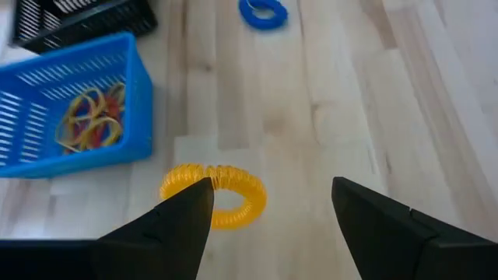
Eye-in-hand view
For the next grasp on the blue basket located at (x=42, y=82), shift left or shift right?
left
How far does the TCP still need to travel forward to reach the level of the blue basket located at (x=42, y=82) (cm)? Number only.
16.5
